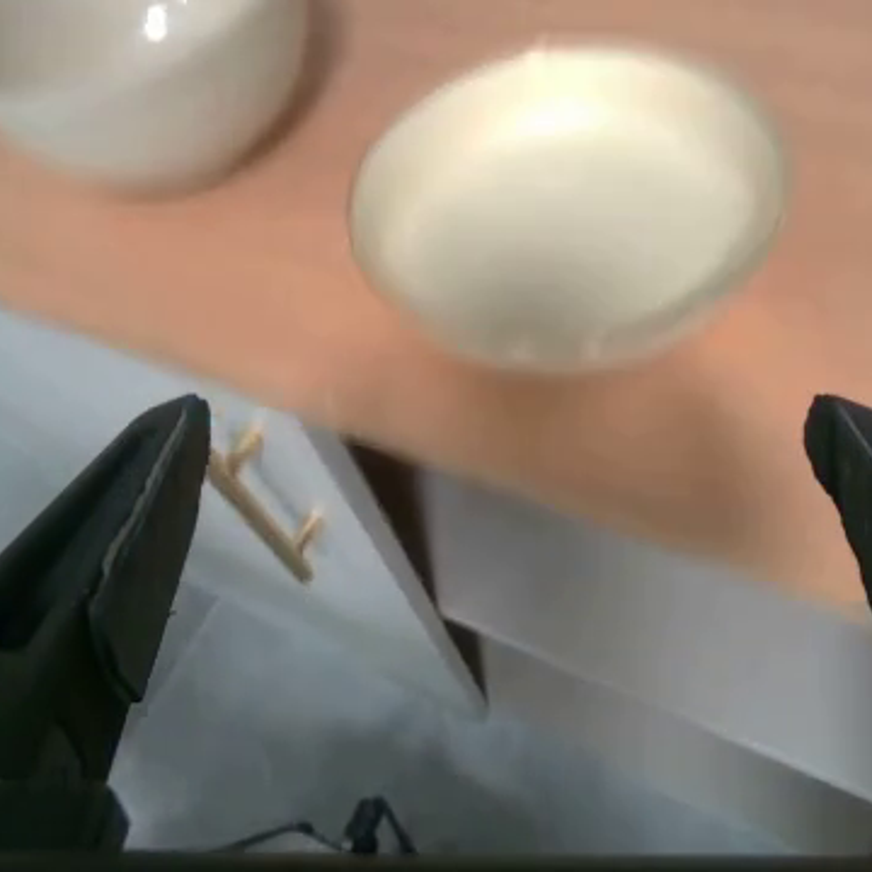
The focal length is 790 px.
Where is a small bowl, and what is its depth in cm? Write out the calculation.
Pixel: (568, 197)
Edges: (350, 209), (781, 209)
Size in pixels = 781 − 350 = 431 px
Actual size ≈ 15.1 cm
Distance from the camera = focal length × actual size ÷ size in pixels = 790 × 15.1 ÷ 431 = 27.7 cm
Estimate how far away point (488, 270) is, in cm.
27.0
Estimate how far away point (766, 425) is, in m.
0.221
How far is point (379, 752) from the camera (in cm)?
91.5
